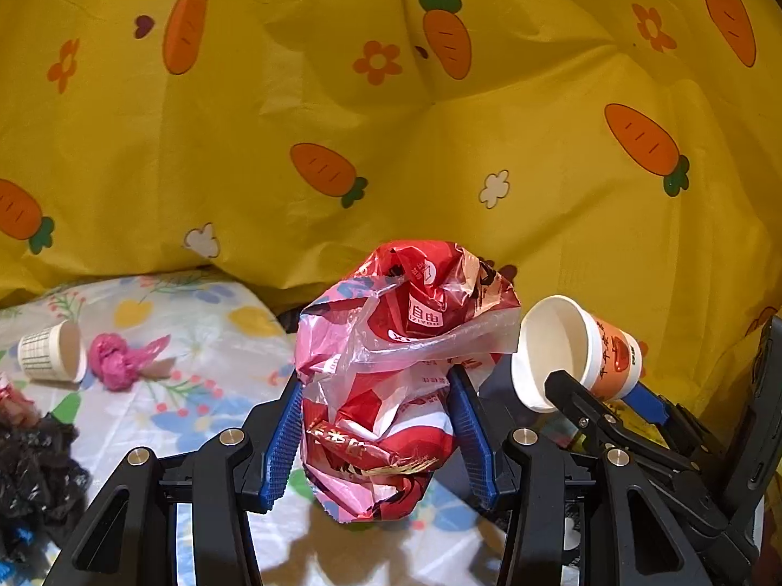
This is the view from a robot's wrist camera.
The real width of the pink wad seen at 377,343 is roughly 2.2 inches.
